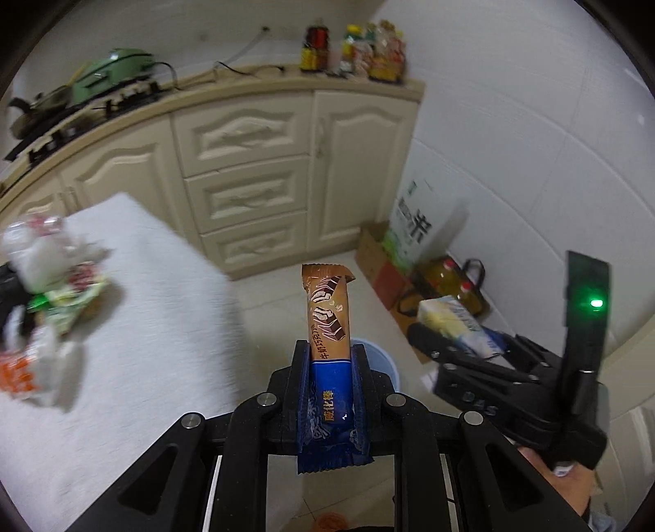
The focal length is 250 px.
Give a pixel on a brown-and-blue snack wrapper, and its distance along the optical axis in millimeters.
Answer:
[329, 327], 108 millimeters

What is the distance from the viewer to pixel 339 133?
28.91 inches

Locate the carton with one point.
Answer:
[450,323]

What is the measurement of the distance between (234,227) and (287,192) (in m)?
0.218

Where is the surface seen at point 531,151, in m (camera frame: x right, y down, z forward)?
(0.543, -0.360, 0.466)

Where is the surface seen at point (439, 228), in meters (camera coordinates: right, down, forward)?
(0.359, -0.188, 0.772)

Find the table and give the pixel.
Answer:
(135, 327)

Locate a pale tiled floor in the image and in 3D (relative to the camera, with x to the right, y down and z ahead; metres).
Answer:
(270,311), at (-0.221, 0.097, 1.023)

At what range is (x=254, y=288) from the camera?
1.084 m

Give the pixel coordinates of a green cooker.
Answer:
[110, 70]

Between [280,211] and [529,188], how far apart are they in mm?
806

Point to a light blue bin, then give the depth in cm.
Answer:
[380,360], 75.8 cm

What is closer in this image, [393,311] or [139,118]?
[139,118]

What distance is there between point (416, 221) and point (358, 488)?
3.003ft

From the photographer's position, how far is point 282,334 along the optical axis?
96.6cm

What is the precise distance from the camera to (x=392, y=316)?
106.8cm

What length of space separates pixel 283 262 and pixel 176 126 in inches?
27.84

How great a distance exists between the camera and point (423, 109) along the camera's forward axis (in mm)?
751

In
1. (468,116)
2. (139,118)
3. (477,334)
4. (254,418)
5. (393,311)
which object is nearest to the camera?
(254,418)

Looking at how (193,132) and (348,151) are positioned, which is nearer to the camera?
(193,132)

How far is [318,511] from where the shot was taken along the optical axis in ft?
1.948

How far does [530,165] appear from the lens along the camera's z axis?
487 millimetres

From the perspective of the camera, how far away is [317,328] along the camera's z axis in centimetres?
10.8
